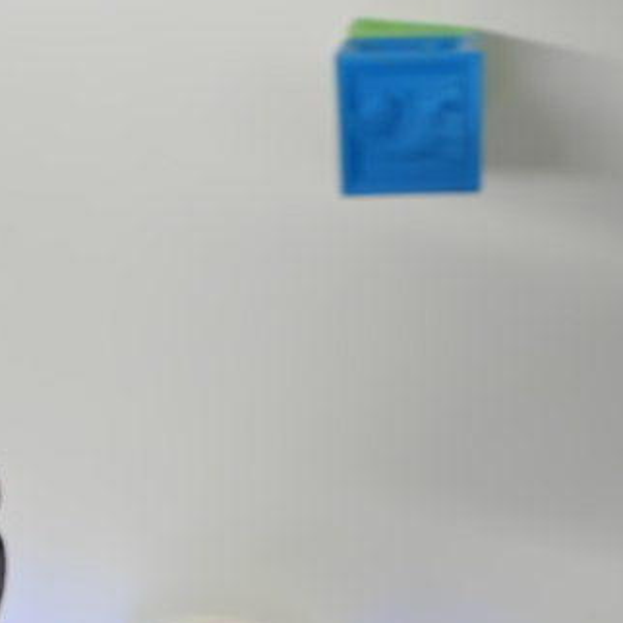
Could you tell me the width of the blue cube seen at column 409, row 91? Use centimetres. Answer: 5.2 cm
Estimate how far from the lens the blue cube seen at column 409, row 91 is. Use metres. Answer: 0.359 m
